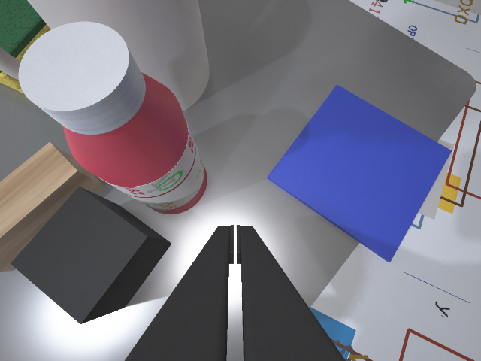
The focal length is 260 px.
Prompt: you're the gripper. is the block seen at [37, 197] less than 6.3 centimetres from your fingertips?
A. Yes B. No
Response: B

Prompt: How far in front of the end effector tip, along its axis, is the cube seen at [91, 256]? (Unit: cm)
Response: 0.7 centimetres

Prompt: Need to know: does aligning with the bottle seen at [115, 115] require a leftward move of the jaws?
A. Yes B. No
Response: A

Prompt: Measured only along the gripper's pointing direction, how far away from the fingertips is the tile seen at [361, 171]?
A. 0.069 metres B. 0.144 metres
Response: A

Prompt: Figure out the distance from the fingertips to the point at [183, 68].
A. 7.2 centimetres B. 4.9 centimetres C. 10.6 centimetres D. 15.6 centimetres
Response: C

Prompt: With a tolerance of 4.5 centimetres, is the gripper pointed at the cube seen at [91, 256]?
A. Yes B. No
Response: B

